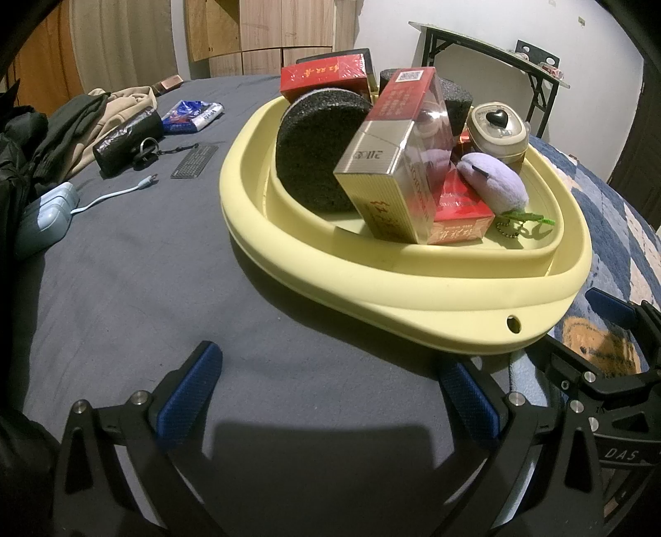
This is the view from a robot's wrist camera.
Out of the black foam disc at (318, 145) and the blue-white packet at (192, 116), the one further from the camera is the blue-white packet.
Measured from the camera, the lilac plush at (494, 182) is 0.122 meters away.
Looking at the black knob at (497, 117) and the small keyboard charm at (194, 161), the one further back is the small keyboard charm.
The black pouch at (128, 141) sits 0.182 meters from the camera.
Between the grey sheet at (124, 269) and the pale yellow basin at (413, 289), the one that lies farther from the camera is the grey sheet.
